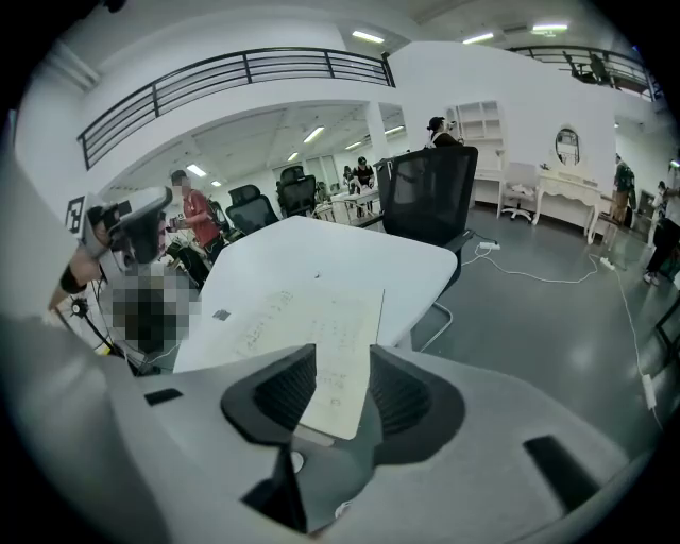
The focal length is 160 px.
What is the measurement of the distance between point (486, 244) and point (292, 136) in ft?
16.70

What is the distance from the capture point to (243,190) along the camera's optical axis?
135.6cm

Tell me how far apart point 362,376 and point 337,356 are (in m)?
0.04

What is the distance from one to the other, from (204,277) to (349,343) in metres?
4.05

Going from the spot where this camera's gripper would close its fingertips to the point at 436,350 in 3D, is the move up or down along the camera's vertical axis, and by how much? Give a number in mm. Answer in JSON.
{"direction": "down", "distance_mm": 427}

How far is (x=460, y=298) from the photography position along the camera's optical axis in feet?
3.32

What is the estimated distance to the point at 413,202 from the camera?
73.4cm

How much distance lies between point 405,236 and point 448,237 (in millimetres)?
262

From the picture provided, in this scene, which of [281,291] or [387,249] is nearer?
[281,291]

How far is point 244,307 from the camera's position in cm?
31.4

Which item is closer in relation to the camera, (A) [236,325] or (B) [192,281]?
(A) [236,325]

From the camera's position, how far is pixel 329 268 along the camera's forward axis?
0.37m

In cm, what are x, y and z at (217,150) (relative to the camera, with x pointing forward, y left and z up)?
(270.3, 294.5, 274.5)

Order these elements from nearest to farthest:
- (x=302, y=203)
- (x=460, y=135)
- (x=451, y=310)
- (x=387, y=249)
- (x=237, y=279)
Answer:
(x=387, y=249), (x=237, y=279), (x=451, y=310), (x=302, y=203), (x=460, y=135)

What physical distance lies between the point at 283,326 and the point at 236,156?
5.51m

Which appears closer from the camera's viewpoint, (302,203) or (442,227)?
(442,227)

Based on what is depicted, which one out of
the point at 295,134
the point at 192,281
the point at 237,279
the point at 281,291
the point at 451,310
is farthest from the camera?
the point at 295,134

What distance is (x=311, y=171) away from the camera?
16.711 ft

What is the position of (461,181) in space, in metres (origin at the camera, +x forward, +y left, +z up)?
(0.509, -0.485, 0.343)

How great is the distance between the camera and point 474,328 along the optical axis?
2.575 feet

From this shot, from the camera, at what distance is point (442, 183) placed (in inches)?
23.11

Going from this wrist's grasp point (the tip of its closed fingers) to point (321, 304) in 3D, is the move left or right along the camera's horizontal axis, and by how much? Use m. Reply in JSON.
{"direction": "left", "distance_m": 0.028}

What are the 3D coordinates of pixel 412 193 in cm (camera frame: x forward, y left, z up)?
(73.3, -36.3, 36.8)

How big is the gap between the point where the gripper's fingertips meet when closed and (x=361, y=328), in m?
0.11

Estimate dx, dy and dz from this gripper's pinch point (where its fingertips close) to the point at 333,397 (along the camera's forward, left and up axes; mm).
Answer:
(34, 2, -87)

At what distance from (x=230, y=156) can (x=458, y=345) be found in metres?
5.78

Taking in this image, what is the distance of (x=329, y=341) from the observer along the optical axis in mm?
201
